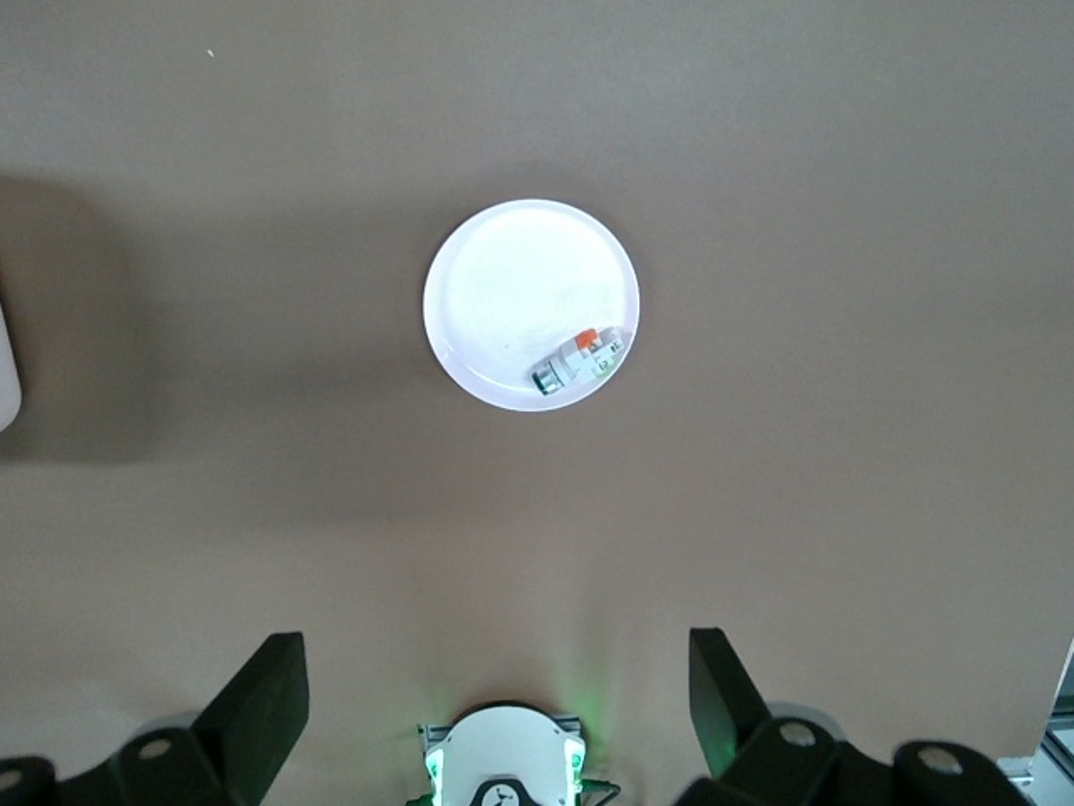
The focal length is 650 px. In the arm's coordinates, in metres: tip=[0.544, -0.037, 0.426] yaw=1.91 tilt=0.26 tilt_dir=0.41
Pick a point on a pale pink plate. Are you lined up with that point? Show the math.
Pale pink plate: at (502, 303)
Going straight down, the gripper lands at: (513, 291)
Offset right in the image ≈ -0.010 m
Offset up in the image ≈ -0.009 m
Image right, in the arm's axes = (cos(yaw), sin(yaw)) = (cos(1.91), sin(1.91)) = (-0.333, 0.943)
Image up, in the arm's axes = (-sin(yaw), cos(yaw)) = (-0.943, -0.333)
Move = offset right × image right + offset up × image up = -0.010 × (-0.333, 0.943) + (-0.009) × (-0.943, -0.333) = (0.012, -0.006) m
New position = tip + move = (0.544, -0.037) + (0.012, -0.006) = (0.556, -0.043) m
Distance to move = √(0.012² + (-0.006)²) = 0.013 m
Lined up (within 0.02 m)? 0.013 < 0.02, so yes
